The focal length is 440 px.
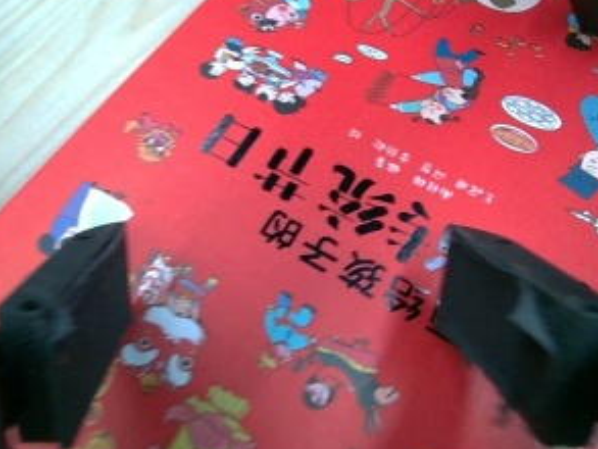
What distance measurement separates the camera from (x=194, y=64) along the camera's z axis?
0.14 metres

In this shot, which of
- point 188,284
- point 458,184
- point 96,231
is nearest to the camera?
point 96,231

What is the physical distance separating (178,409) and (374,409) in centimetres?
4.2

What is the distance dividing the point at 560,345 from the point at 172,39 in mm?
131

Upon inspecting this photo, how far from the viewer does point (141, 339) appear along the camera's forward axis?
0.318 feet

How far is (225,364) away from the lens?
97 millimetres

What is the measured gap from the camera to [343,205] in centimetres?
11.8

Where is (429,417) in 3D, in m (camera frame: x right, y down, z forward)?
(0.028, 0.041, 0.097)

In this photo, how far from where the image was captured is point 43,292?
6.0 cm

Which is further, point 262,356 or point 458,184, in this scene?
point 458,184

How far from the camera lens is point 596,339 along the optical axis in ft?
0.21

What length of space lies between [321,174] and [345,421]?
0.202ft

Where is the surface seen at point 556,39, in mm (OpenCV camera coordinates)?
(83, -60, 154)

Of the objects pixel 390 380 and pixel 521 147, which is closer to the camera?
pixel 390 380

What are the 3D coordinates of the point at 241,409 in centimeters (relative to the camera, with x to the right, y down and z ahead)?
(-1.2, 4.0, 9.3)

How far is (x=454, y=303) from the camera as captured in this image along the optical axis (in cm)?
8.9

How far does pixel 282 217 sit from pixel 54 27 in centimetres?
15.2

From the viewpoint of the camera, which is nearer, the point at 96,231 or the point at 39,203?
the point at 96,231

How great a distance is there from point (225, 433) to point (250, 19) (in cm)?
12.5

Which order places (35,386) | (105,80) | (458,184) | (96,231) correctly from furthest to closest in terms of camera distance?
(105,80)
(458,184)
(96,231)
(35,386)

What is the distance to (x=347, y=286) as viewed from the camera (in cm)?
10.8

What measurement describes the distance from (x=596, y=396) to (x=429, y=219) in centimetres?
5.8

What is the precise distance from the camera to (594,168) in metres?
0.13
